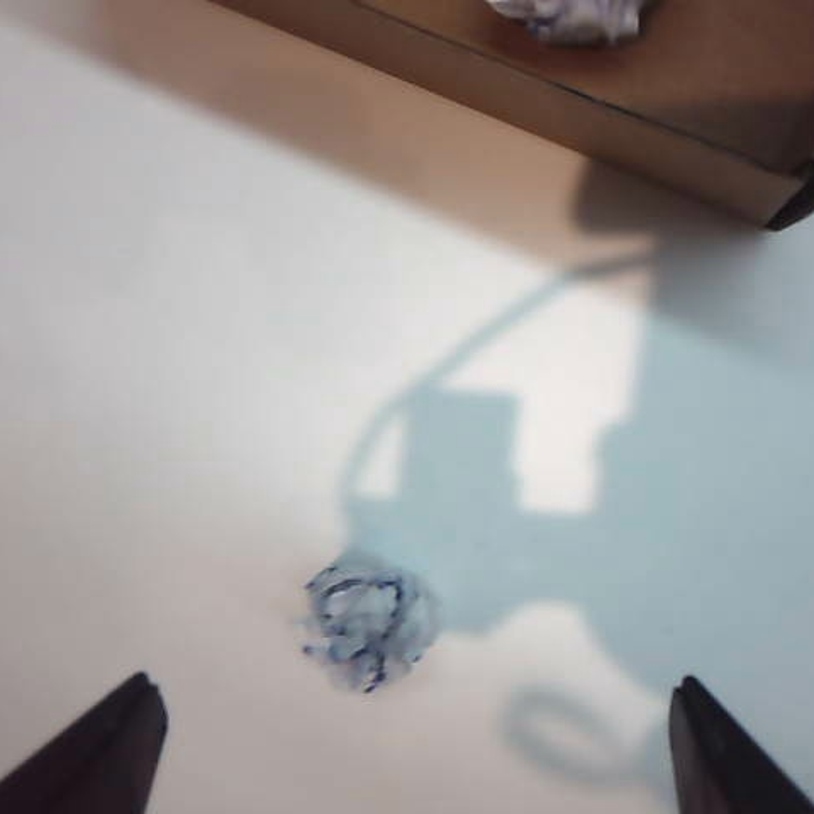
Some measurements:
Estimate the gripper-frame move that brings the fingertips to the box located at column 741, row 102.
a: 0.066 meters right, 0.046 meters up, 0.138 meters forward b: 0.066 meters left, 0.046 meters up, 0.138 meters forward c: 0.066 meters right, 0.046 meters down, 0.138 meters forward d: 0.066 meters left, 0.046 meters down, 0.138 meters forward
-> a
